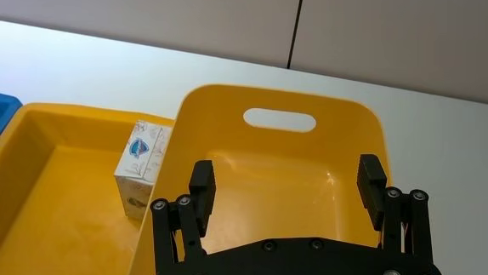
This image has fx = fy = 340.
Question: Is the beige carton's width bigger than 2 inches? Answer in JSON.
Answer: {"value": false}

